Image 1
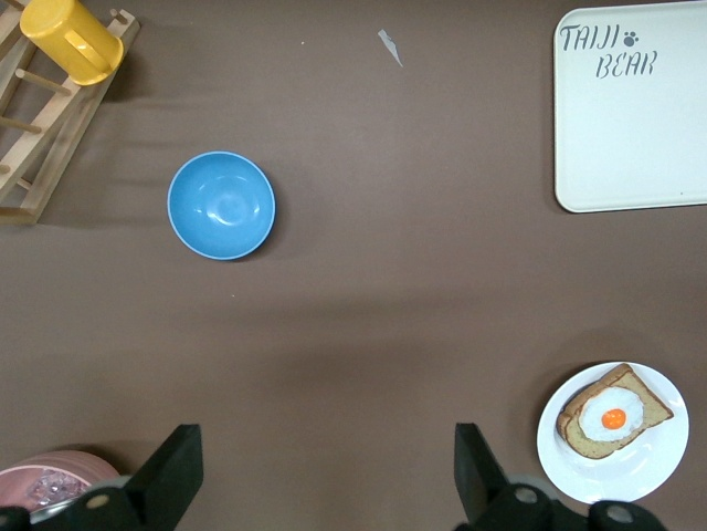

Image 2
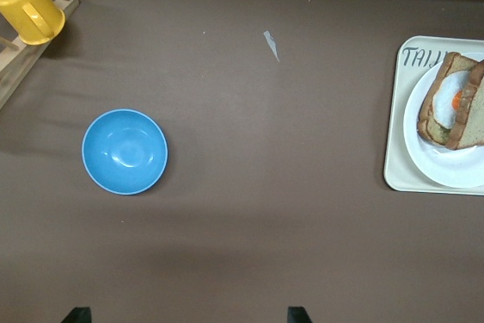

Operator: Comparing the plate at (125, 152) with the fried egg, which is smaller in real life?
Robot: the fried egg
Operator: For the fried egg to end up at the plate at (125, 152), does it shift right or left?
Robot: left
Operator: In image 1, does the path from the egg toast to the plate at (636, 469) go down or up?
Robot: down
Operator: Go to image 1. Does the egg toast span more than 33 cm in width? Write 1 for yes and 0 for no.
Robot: 0
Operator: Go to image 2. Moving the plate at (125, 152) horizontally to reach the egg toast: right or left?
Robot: right
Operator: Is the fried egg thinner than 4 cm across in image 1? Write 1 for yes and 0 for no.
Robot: 0
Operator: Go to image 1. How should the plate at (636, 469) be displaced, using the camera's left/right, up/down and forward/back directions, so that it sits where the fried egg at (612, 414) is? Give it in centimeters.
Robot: left: 6.2 cm / up: 9.8 cm / back: 4.2 cm
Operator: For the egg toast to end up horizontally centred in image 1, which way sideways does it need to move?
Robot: left
